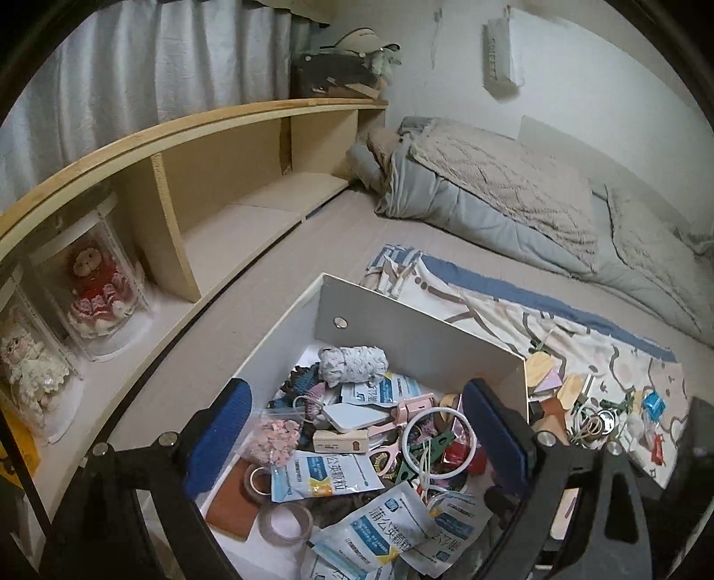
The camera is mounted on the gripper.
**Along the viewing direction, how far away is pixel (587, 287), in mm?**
around 625 mm

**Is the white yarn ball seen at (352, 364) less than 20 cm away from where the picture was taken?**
nope

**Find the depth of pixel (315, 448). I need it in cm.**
around 24.6 cm

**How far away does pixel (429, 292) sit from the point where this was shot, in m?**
around 0.475 m

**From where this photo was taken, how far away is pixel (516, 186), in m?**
around 0.651 m

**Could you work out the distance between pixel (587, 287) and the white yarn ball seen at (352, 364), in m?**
around 0.810 m

